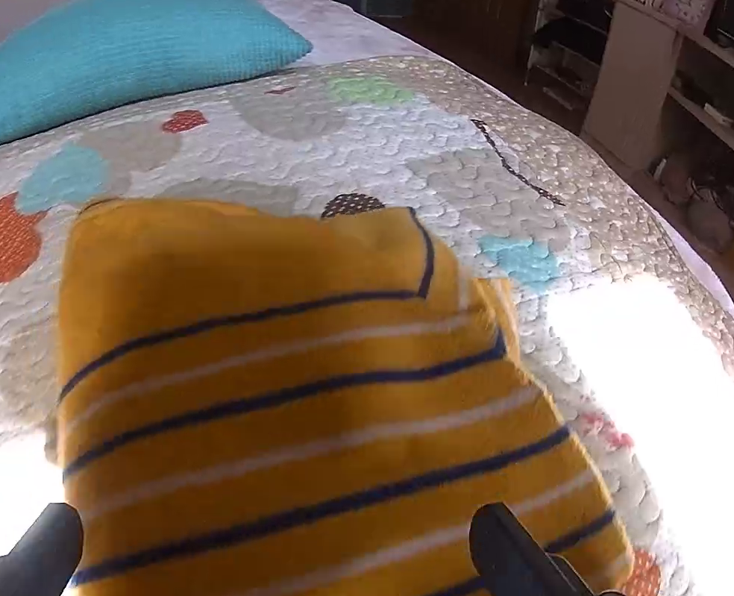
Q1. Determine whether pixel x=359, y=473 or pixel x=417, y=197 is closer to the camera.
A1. It looks like pixel x=359, y=473 is nearer.

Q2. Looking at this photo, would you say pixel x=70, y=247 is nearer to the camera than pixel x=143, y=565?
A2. No.

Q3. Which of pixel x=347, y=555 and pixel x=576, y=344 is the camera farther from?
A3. I think pixel x=576, y=344.

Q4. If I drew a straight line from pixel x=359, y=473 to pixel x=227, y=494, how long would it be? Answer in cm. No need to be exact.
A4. Roughly 5cm in a straight line.

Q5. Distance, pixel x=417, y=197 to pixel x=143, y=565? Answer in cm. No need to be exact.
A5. I'd say 30cm.

